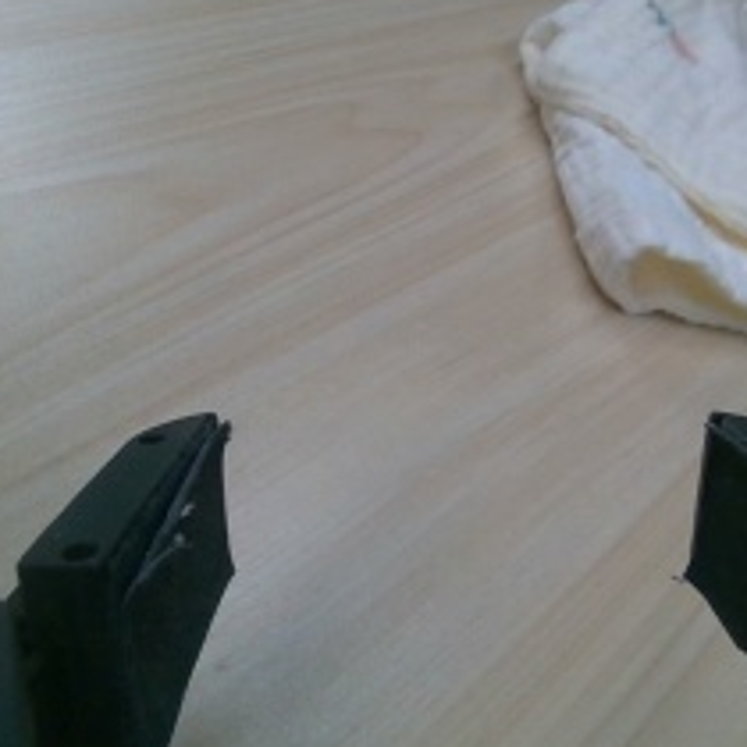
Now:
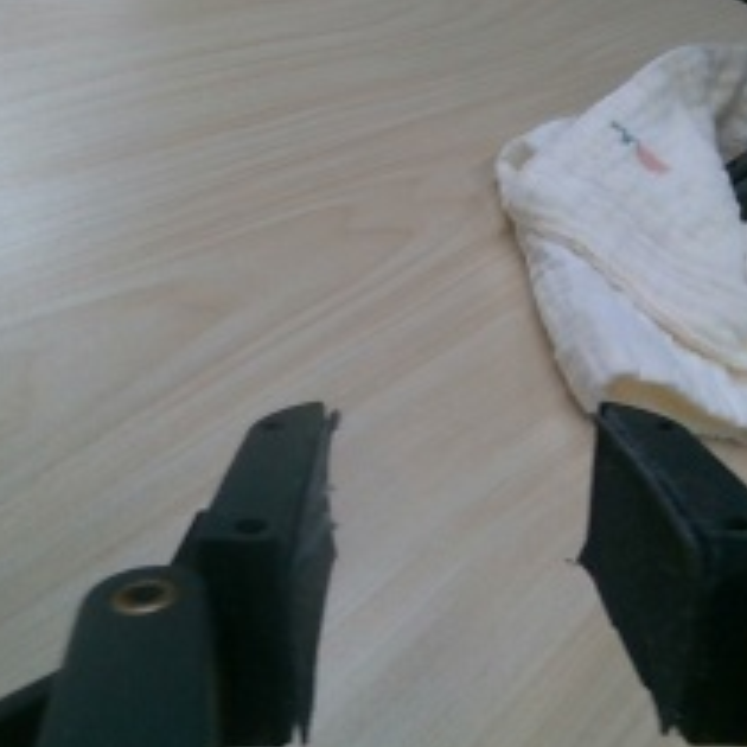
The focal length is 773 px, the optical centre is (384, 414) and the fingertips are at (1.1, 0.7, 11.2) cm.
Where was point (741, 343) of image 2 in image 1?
out of view
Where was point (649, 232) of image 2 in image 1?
[684, 117]
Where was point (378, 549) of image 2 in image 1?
[366, 475]
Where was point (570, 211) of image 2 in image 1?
[605, 87]
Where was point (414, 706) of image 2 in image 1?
[397, 649]
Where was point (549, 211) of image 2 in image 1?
[582, 86]
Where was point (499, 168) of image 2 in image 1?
[524, 50]
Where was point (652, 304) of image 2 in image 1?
[687, 181]
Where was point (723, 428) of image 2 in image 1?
out of view
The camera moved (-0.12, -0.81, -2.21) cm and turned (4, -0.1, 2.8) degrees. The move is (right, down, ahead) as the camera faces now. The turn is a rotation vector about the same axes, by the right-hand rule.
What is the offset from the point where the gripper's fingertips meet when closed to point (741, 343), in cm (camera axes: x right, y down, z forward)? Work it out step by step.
Same point in image 1: out of view, so can't triangulate
Estimated depth ≈ 25.2 cm
Right of the camera = (x − centre x) × depth / focal length = (741 − 384) × 25.2 / 773 = 11.6 cm
Down from the camera = (y − centre y) × depth / focal length = (343 − 414) × 25.2 / 773 = -2.3 cm
From the fingertips = (right, down, depth) − fingertips = (11.6, -2.3, 25.2) − (1.1, 0.7, 11.2) = (10.5, -3.0, 14.0) cm
Between the fingers? no
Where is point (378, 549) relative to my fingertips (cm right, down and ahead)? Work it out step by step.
Same point in image 1: (366, 475)
Lens distortion: small
Without the rotation = (366, 475) rotated by (-4, 0.1, -2.8) degrees = (372, 530)
Parallax in y = 530 − 549 = -19 px
Pixels from centre = 530 − 414 = 116 px
Depth = (focal length × move down − pixels from centre × move ahead) / parallax = (773 × (-0.81) − 116 × (-2.21)) / (-19) = (-626.13 − (-256.36)) / (-19) = -369.77 / (-19) = 19.5 cm
Right of the camera = (x − centre x) × depth / focal length = (378 − 384) × 19.5 / 773 = -0.2 cm
Down from the camera = (y − centre y) × depth / focal length = (549 − 414) × 19.5 / 773 = 3.4 cm
From the fingertips = (right, down, depth) − fingertips = (-0.2, 3.4, 19.5) − (1.1, 0.7, 11.2) = (-1.3, 2.7, 8.3) cm
Between the fingers? no
